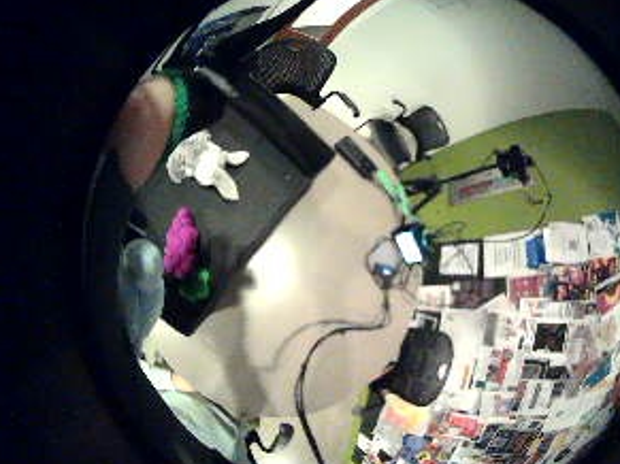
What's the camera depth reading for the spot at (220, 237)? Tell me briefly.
0.299m, roughly.
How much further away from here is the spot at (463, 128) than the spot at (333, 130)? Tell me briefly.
Close to 0.464m.
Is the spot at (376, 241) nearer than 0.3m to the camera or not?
no
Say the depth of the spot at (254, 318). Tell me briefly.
0.306m or so.
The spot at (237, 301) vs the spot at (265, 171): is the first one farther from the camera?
no
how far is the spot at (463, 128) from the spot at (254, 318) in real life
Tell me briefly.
My estimate is 2.114m.
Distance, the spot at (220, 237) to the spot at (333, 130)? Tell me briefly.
Best guess: 0.463m.
